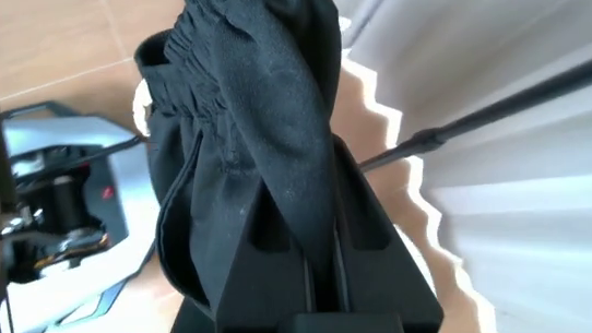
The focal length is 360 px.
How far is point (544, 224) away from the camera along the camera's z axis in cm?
90.5

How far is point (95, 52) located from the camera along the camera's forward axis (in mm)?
1270

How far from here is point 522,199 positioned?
93.9 centimetres

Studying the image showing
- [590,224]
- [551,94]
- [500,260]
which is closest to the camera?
[551,94]

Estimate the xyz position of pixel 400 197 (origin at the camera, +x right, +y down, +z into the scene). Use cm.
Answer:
(40.5, 11.8, 139.4)

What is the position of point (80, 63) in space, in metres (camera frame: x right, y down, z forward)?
(-0.802, -0.382, 1.253)

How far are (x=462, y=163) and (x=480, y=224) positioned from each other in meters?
0.206

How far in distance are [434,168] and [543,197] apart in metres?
0.398

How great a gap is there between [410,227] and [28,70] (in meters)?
1.532

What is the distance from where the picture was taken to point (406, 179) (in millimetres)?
1407

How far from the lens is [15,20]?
4.016 ft

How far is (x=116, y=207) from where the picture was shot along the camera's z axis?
981 mm

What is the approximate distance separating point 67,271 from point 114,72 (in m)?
0.738

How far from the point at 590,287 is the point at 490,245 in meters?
0.288

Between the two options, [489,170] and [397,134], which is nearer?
[489,170]

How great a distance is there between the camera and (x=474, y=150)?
1.030 meters

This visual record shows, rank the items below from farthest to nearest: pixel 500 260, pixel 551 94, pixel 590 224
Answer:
1. pixel 500 260
2. pixel 590 224
3. pixel 551 94

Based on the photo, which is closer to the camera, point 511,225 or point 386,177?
point 511,225

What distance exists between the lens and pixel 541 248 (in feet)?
3.106

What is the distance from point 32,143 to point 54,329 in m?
0.502

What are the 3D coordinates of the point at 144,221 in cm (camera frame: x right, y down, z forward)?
(-41.9, 15.1, 96.0)

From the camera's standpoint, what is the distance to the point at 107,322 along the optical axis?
43.49 inches
